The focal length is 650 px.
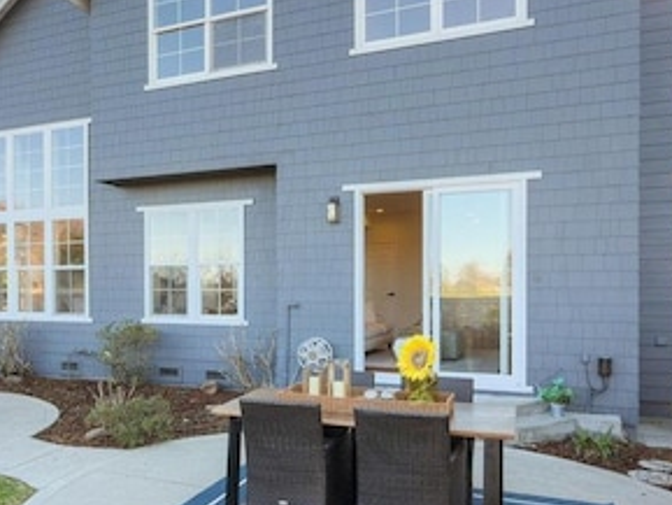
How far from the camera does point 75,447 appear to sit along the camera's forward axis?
275 inches

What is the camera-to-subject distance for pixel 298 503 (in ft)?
15.0

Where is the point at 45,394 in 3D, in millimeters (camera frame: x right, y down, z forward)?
(-4667, 2236, 9865)

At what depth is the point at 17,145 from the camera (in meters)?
11.3

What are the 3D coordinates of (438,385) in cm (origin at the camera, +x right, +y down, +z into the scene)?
(77, 106, 560)

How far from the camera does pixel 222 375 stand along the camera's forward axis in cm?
987

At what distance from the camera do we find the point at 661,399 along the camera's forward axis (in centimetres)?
906

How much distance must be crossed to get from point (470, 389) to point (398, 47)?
4558mm

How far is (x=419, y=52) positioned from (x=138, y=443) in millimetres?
5805

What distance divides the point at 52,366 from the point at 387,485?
8.61 m

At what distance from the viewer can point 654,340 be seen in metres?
9.03

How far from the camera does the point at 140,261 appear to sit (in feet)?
33.9

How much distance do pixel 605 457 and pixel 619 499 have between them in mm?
1169

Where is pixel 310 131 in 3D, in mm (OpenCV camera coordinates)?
(-416, -1692, 8816)

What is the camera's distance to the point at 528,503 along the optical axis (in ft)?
18.9

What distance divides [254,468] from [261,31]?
6.54 meters

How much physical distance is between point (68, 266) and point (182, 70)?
13.8 feet

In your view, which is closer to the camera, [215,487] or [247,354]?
[215,487]

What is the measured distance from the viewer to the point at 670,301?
29.3 feet
